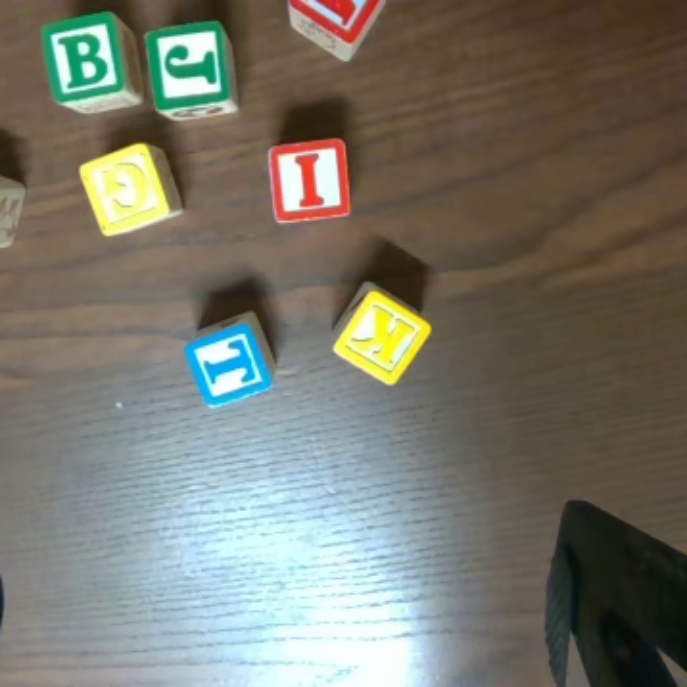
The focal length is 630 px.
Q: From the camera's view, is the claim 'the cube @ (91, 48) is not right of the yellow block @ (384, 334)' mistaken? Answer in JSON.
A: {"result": "no"}
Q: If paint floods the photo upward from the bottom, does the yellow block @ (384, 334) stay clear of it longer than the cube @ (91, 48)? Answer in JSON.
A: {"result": "no"}
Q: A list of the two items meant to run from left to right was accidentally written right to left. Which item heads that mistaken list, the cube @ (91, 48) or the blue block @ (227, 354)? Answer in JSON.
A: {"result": "the blue block"}
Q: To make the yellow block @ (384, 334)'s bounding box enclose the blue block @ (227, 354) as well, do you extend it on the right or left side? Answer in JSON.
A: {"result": "left"}
